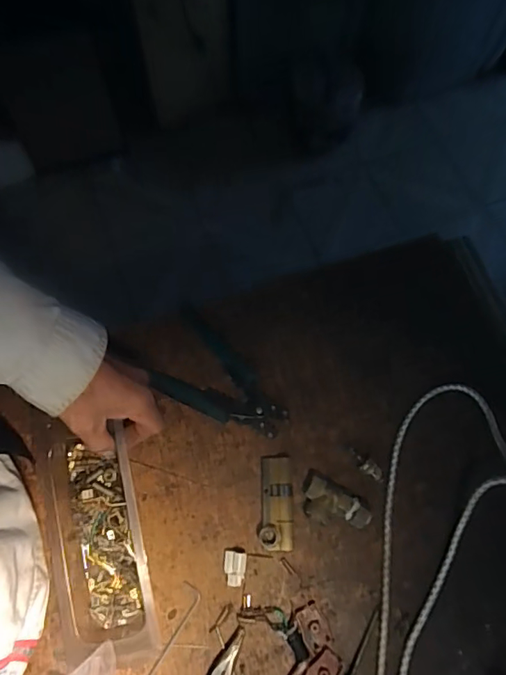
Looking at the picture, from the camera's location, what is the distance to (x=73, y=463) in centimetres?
48.7

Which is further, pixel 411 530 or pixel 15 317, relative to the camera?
pixel 411 530

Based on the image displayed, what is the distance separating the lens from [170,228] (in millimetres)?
1377

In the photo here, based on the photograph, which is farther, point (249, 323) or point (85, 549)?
point (249, 323)

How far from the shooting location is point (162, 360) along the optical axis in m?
0.544

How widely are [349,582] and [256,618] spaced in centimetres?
9.7

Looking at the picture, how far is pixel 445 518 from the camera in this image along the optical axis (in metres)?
0.496

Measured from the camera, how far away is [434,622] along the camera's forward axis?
46.6 centimetres

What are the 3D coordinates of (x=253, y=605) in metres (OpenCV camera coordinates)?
(0.000, 0.258, 0.470)

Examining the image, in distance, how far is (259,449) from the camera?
1.698 feet

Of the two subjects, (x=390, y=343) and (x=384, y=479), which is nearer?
(x=384, y=479)

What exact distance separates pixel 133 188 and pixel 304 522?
1.122 m

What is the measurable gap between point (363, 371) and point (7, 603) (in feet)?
1.276

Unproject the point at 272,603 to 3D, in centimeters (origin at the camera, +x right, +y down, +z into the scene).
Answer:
(1.8, 25.7, 47.2)

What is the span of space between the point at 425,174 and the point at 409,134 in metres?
0.124

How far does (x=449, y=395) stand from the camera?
536 mm

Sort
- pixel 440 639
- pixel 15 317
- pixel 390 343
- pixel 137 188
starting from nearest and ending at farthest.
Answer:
pixel 15 317 → pixel 440 639 → pixel 390 343 → pixel 137 188

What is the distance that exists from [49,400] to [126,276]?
3.391 ft

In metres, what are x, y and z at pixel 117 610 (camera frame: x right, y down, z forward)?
(-0.128, 0.259, 0.465)

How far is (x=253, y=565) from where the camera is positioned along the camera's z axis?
1.588 ft

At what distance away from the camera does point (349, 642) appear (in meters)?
0.462

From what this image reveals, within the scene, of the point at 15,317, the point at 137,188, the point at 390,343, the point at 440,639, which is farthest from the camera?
the point at 137,188

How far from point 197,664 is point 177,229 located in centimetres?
112.2
